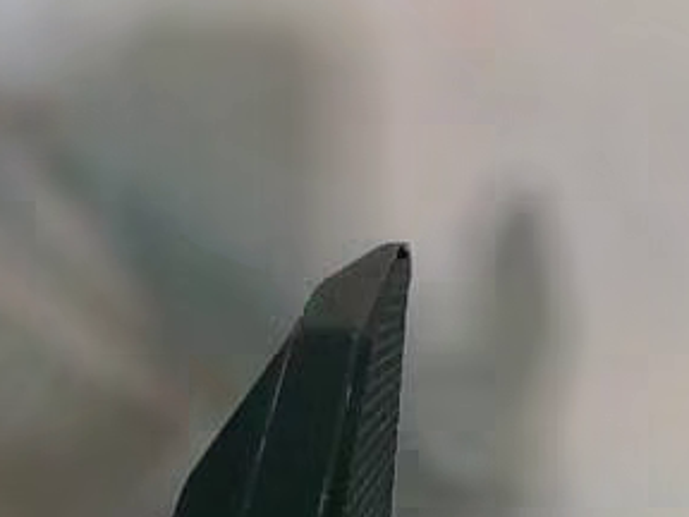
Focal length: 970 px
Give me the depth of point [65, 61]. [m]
0.222 m
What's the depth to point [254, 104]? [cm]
21.9 cm
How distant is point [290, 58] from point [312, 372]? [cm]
14.8 cm
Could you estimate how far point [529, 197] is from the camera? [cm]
21.7 cm
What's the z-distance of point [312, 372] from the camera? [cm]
8.3 cm
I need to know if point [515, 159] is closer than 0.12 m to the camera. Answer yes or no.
no
